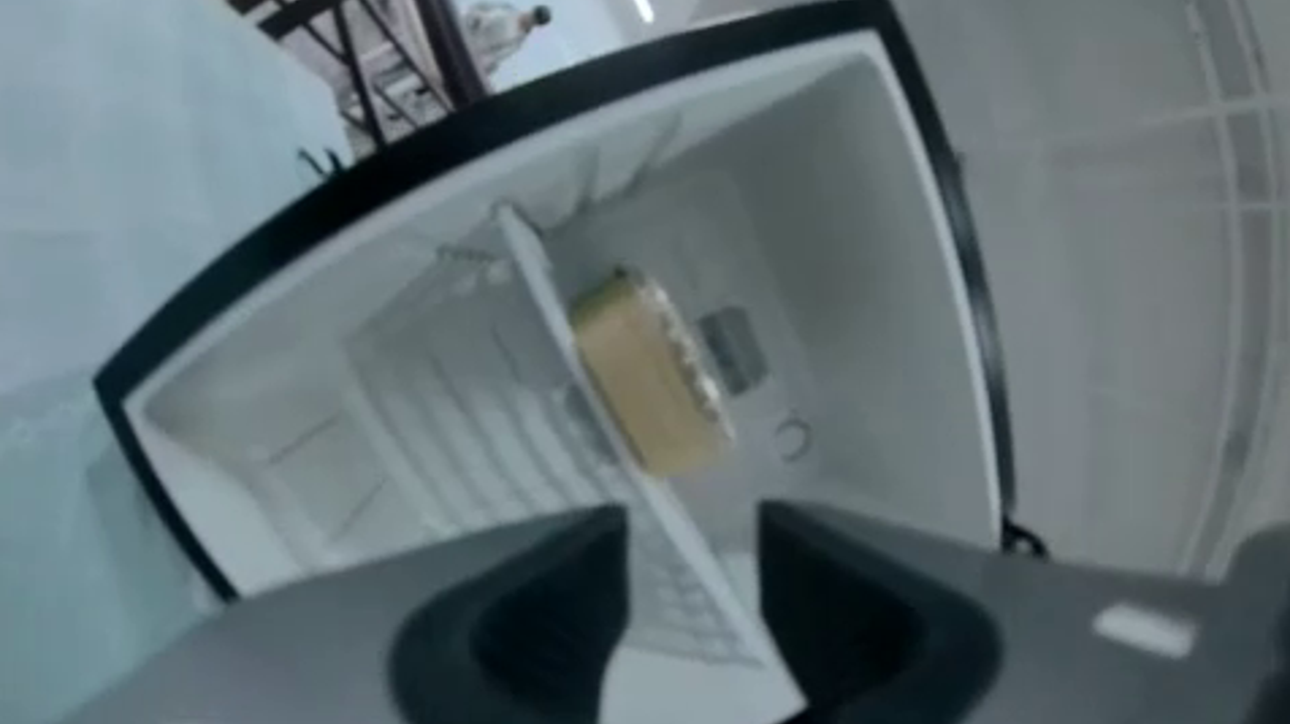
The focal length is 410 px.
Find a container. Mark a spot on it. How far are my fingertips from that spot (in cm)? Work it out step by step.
Where the fingertips would meet: pixel (715, 492), depth ≈ 11.0 cm
Container: pixel (649, 375), depth ≈ 19.0 cm
Ahead = object depth − fingertip depth = 19.0 − 11.0 = 8.0 cm
Right of the fingertips ≈ -2.6 cm
Down from the fingertips ≈ -2.0 cm
Total distance = √(ahead² + right² + down²) = √(8.0² + (-2.6)² + (-2.0)²) = 8.6 cm
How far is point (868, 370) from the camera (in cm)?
29.6
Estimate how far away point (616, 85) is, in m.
0.145
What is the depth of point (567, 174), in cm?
18.2
